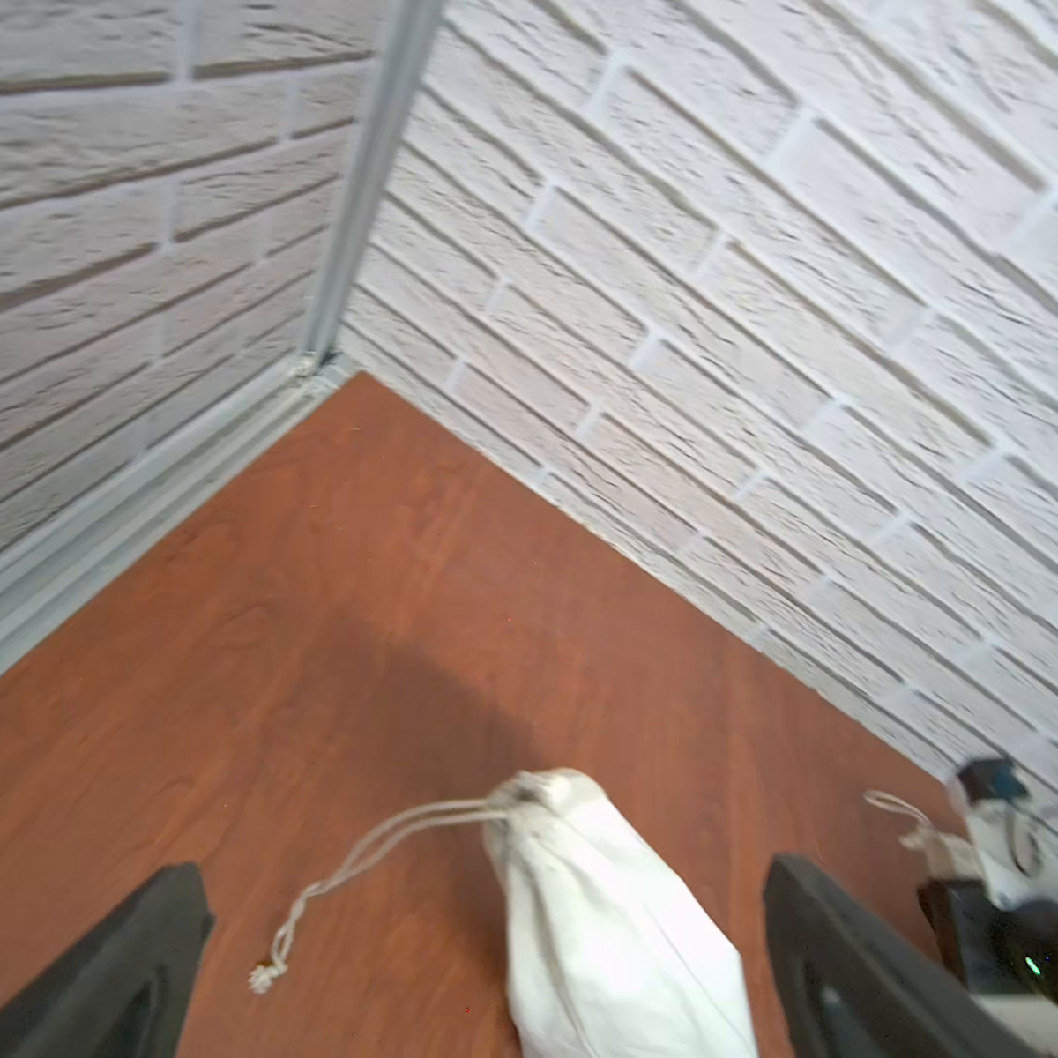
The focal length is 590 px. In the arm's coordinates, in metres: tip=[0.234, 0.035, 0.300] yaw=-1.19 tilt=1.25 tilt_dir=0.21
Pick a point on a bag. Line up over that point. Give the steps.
Bag: pixel (621, 960)
Where the gripper would land: (217, 1042)
Offset right in the picture ≈ 0.147 m
Offset up in the picture ≈ 0.023 m
Picture right, in the arm's axes = (cos(yaw), sin(yaw)) = (cos(-1.19), sin(-1.19)) = (0.372, -0.928)
Picture up, in the arm's axes = (-sin(yaw), cos(yaw)) = (0.928, 0.372)
Move = offset right * picture right + offset up * picture up = 0.147 * (0.372, -0.928) + 0.023 * (0.928, 0.372) = (0.076, -0.128) m
Target = tip + move = (0.234, 0.035) + (0.076, -0.128) = (0.310, -0.093) m
Length of the move = sqrt(0.076^2 + (-0.128)^2) = 0.149 m
Lined up before moving (within 0.02 m)? 0.149 >= 0.02, so no
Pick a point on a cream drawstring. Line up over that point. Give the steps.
Cream drawstring: pixel (421, 817)
Where the gripper would land: (217, 1042)
Offset right in the picture ≈ 0.096 m
Offset up in the picture ≈ 0.113 m
Picture right, in the arm's axes = (cos(yaw), sin(yaw)) = (cos(-1.19), sin(-1.19)) = (0.372, -0.928)
Picture up, in the arm's axes = (-sin(yaw), cos(yaw)) = (0.928, 0.372)
Move = offset right * picture right + offset up * picture up = 0.096 * (0.372, -0.928) + 0.113 * (0.928, 0.372) = (0.141, -0.047) m
Target = tip + move = (0.234, 0.035) + (0.141, -0.047) = (0.375, -0.012) m
Length of the move = sqrt(0.141^2 + (-0.047)^2) = 0.149 m
Lined up before moving (within 0.02 m)? 0.149 >= 0.02, so no
